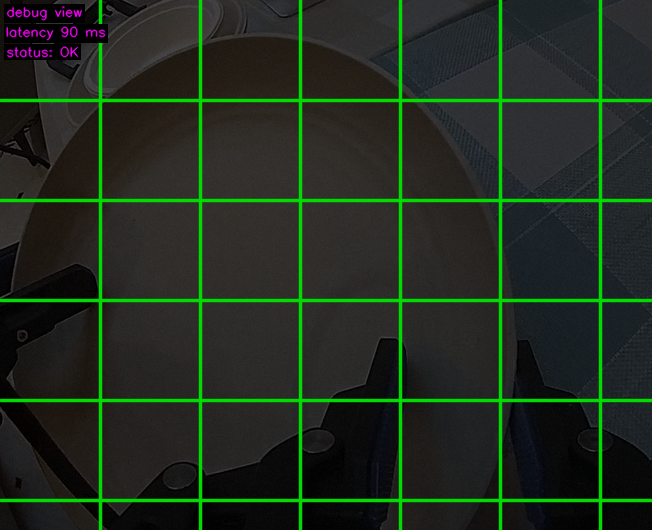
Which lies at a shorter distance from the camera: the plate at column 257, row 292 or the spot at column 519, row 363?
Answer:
spot at column 519, row 363
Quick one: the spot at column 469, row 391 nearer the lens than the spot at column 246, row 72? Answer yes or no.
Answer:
yes
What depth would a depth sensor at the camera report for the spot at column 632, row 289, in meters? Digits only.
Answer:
0.160
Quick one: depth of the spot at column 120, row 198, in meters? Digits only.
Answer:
0.186
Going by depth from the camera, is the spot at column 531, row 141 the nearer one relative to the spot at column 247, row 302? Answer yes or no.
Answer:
no
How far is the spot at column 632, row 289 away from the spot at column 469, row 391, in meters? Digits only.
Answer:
0.102
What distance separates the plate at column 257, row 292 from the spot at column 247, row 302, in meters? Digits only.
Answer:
0.006
